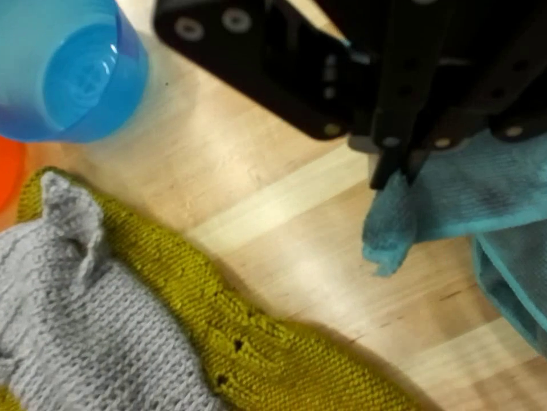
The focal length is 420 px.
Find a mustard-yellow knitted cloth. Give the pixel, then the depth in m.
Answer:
(278, 354), 0.204 m

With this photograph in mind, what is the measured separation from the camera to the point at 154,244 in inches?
9.10

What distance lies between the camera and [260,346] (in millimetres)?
207

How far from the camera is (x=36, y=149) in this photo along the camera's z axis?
27.1 cm

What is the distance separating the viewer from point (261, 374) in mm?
206

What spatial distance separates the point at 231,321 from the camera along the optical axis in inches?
8.38

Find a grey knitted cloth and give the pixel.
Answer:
(102, 319)
